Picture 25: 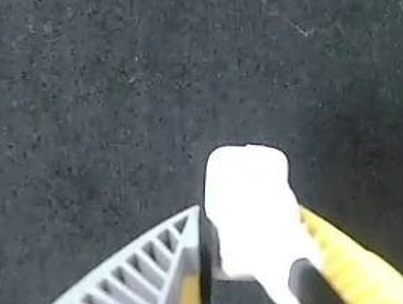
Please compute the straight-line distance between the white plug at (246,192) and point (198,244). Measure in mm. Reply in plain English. roughly 14 mm
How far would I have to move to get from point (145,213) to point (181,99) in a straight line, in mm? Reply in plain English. Around 35 mm, point to point.
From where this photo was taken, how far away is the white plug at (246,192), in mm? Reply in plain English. Roughly 123 mm from the viewpoint.
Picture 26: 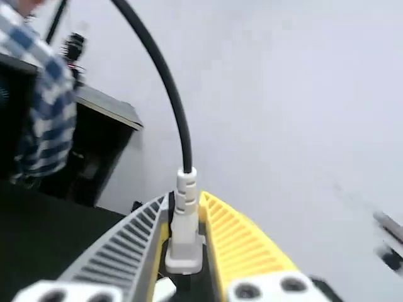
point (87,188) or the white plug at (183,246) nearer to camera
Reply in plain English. The nearer one is the white plug at (183,246).
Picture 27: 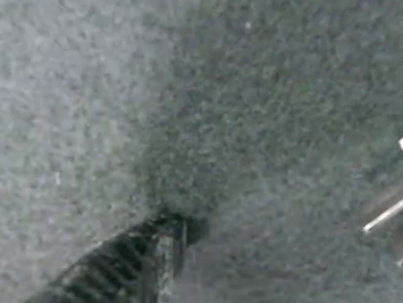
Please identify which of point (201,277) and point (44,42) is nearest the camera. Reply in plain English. Point (44,42) is the nearer one.
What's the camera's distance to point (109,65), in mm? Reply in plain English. Depth: 95 mm.
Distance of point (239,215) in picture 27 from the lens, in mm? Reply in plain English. Maybe 115 mm.
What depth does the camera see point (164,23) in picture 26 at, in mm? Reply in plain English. Around 1456 mm.
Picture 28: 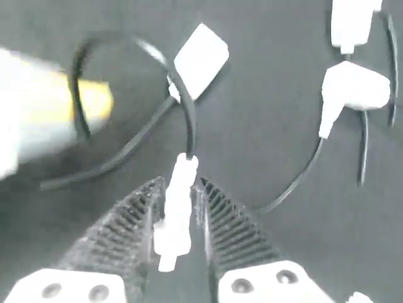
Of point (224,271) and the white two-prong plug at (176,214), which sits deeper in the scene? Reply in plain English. That's the white two-prong plug at (176,214).
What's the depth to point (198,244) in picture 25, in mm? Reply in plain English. The depth is 117 mm.
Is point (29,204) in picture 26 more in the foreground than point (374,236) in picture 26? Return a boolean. true
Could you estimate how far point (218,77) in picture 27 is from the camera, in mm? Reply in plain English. Estimated at 96 mm.
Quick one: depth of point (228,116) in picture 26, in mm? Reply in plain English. Point (228,116) in picture 26 sits about 1242 mm away.
